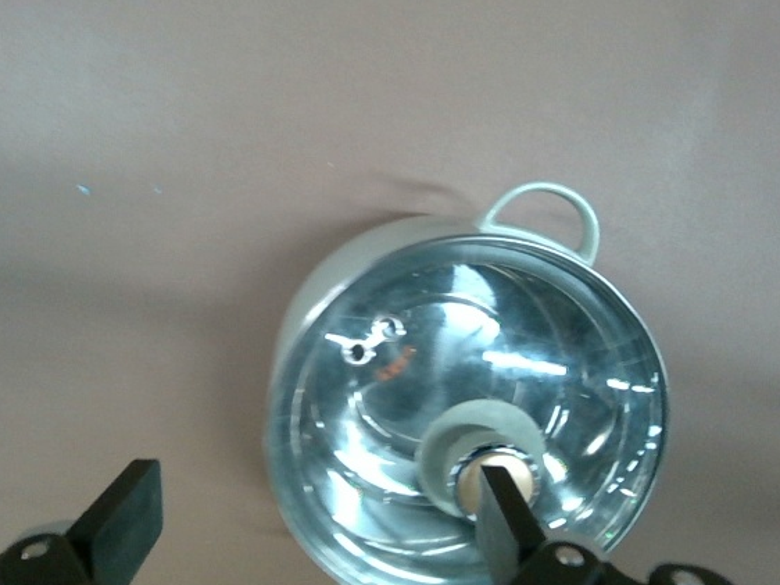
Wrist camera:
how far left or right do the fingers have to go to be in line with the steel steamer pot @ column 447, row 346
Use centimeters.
8.1 to the right
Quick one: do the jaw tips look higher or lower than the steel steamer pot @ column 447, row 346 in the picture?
lower
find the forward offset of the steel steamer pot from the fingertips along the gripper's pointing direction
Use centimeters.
24.9
